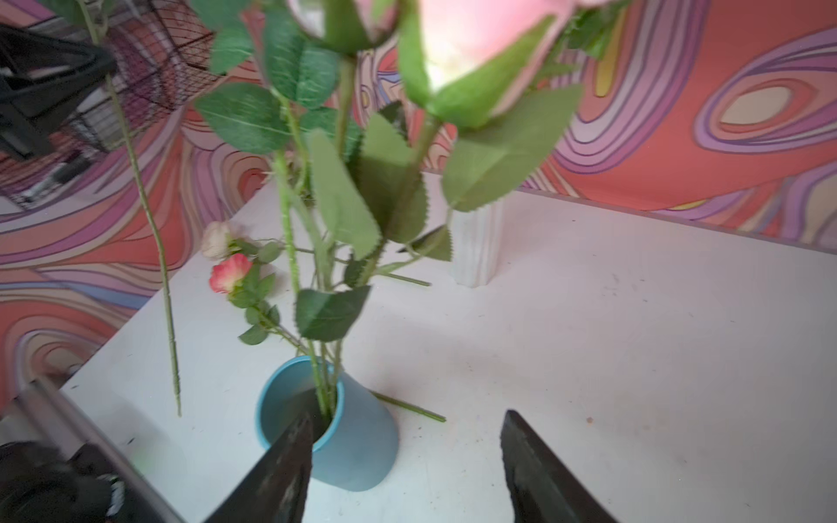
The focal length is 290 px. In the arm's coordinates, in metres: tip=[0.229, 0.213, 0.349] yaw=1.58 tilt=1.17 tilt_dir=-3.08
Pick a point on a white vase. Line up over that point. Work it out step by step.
White vase: pixel (476, 245)
Going straight down, the gripper lands at: (439, 500)
Offset right in the image ≈ 0.077 m
Offset up in the image ≈ 0.281 m
Image right, in the arm's axes = (cos(yaw), sin(yaw)) = (cos(1.58), sin(1.58)) = (-0.009, 1.000)
Image up, in the arm's axes = (-sin(yaw), cos(yaw)) = (-1.000, -0.009)
Move = offset right * image right + offset up * image up = 0.077 * (-0.009, 1.000) + 0.281 * (-1.000, -0.009) = (-0.282, 0.074) m
Target = tip + move = (0.229, 0.213) + (-0.282, 0.074) = (-0.053, 0.287) m
Distance to move = sqrt((-0.282)^2 + 0.074^2) = 0.292 m
Lined up before the move (within 0.02 m)? 0.292 >= 0.02, so no
